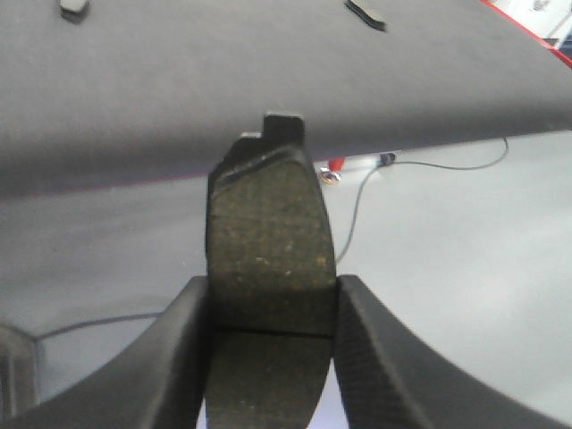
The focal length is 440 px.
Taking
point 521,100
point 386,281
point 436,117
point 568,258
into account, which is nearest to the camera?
point 436,117

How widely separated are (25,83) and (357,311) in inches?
20.20

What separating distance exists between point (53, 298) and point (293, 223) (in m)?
1.287

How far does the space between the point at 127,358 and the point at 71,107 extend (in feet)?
1.525

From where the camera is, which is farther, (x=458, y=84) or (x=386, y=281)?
(x=386, y=281)

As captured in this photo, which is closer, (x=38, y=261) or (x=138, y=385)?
(x=138, y=385)

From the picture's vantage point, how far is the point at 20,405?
0.965 meters

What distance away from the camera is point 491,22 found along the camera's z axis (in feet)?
2.940

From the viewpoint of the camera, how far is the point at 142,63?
56.2 centimetres

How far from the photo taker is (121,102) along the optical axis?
0.505m

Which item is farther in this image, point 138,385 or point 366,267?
point 366,267

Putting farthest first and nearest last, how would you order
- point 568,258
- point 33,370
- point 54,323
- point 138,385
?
point 568,258 → point 54,323 → point 33,370 → point 138,385

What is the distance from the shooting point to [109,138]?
1.572 ft

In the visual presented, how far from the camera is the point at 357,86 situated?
631 mm

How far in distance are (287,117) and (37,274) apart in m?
1.343

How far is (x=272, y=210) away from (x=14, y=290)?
1327 mm

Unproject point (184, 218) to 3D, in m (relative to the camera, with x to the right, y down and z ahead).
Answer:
(-0.306, 0.077, 1.499)

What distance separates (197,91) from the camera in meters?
0.547

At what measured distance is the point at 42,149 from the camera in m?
0.455

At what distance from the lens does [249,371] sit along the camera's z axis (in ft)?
0.383

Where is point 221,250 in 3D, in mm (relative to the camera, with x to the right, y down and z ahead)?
(-14, 14, 115)

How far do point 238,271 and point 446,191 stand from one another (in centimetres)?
194.9

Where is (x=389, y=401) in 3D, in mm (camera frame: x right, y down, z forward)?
(18, 32, 70)
